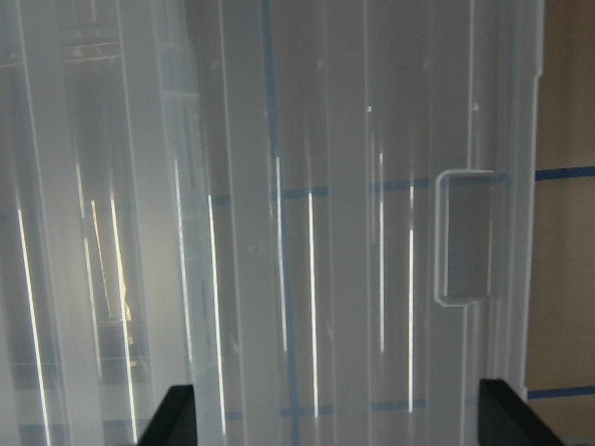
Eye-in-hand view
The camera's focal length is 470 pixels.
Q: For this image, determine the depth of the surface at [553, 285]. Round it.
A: approx. 49 centimetres
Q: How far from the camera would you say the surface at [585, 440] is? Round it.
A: approx. 51 centimetres
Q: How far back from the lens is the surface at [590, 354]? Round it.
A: approx. 50 centimetres
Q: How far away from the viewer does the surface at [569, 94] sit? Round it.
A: approx. 45 centimetres
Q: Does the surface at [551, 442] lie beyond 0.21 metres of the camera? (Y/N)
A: N
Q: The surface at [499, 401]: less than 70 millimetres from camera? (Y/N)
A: N
